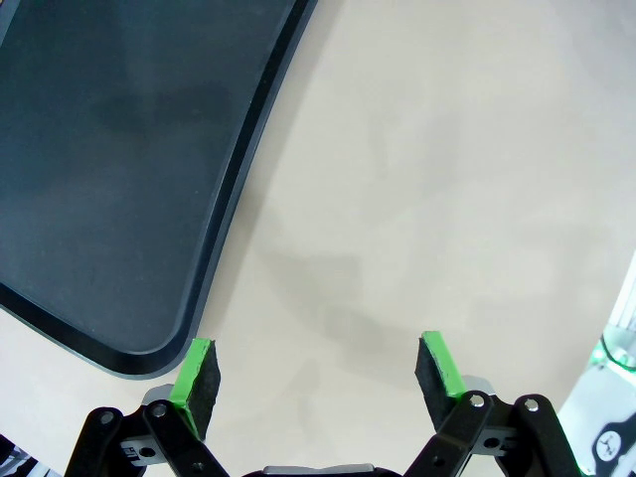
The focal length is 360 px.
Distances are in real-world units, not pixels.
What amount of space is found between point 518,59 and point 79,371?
39.2 centimetres

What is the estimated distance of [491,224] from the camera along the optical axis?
210mm

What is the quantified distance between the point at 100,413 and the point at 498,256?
0.744 ft

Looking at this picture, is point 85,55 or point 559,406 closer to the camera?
point 85,55

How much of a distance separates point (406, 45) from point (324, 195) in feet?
0.345

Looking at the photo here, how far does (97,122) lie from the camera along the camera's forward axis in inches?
7.66

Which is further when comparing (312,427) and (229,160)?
(312,427)

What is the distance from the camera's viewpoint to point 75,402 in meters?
0.237

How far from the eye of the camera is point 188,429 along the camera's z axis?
0.084 metres

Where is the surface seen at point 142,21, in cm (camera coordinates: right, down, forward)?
(-11.3, -14.4, 18.2)

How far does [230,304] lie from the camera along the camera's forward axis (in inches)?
8.61

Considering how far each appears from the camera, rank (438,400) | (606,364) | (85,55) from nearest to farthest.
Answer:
(438,400) < (85,55) < (606,364)

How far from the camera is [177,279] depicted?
0.213m

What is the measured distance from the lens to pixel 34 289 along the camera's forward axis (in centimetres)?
21.5

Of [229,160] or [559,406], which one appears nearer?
[229,160]

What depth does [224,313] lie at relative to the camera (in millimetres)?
220

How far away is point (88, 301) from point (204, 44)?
188mm

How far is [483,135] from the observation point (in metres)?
0.199

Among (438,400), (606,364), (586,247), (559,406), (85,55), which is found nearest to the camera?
(438,400)

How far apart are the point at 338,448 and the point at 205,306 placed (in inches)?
5.71

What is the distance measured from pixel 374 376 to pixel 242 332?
92 millimetres

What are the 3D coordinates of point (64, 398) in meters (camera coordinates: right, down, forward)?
(-0.219, 0.134, 0.236)

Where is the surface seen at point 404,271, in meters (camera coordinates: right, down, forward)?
(0.053, 0.017, 0.215)
